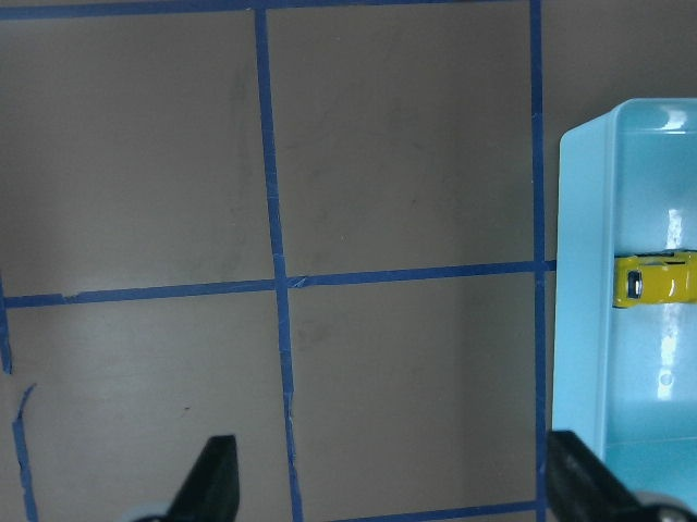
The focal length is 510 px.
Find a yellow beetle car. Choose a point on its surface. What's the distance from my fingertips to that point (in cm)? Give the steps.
Where the fingertips would meet: pixel (387, 443), depth: about 16.0 cm
Yellow beetle car: pixel (659, 277), depth: about 43.7 cm
Forward = object depth - fingertip depth = 43.7 - 16.0 = 27.7 cm
Right of the fingertips: about 25.5 cm
Down from the fingertips: about -4.3 cm
Total distance = sqrt(forward^2 + right^2 + down^2) = sqrt(27.7^2 + 25.5^2 + (-4.3)^2) = 37.9 cm
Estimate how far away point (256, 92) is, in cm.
42.9
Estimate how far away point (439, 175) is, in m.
0.448
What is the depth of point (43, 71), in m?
0.416
